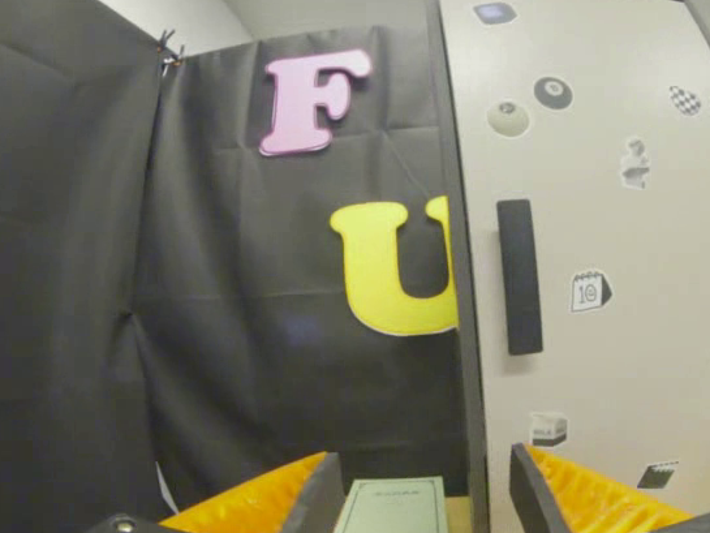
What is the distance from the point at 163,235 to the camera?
993 millimetres

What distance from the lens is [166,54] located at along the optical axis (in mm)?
1112

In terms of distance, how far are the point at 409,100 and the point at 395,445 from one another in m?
0.961

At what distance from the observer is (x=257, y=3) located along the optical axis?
2.211m

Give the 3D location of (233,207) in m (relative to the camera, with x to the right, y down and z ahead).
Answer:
(-0.307, -0.161, 1.004)

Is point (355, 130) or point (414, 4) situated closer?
point (355, 130)

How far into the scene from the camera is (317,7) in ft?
7.450

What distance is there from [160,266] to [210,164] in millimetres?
324

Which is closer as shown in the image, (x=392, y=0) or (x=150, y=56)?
(x=150, y=56)

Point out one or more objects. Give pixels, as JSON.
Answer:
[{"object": "dark vertical handle", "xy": [517, 276]}, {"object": "tall pale cabinet", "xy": [624, 267]}]

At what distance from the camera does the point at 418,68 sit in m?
1.017

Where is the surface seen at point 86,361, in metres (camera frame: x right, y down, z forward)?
(-0.615, 0.244, 0.775)

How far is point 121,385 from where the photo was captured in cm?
85.4

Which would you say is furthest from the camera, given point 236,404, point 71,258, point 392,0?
point 392,0

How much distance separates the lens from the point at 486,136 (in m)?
0.410

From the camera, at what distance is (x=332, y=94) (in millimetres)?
1031

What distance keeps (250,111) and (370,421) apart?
0.949 m

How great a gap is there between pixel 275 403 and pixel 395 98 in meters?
0.920
